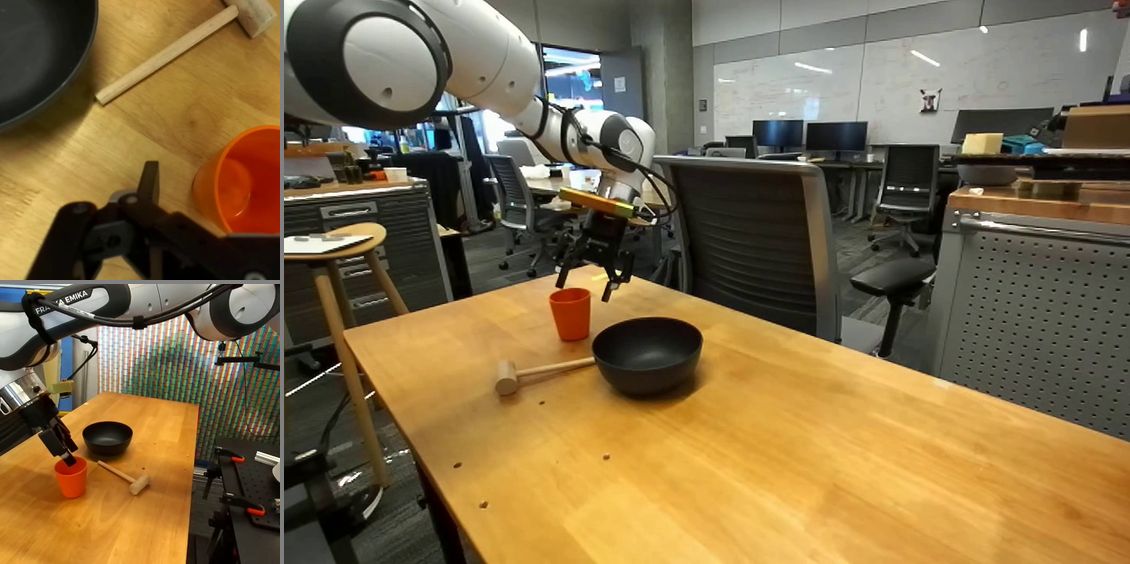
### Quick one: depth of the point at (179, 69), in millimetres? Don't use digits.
two hundred fifty-seven millimetres

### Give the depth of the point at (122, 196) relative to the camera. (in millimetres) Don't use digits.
one hundred eighteen millimetres

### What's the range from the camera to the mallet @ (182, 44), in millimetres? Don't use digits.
two hundred forty-eight millimetres

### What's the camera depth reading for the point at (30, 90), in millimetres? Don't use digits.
two hundred thirty-eight millimetres

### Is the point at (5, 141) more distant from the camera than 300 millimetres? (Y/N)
N

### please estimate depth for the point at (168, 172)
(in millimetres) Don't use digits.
two hundred forty-two millimetres

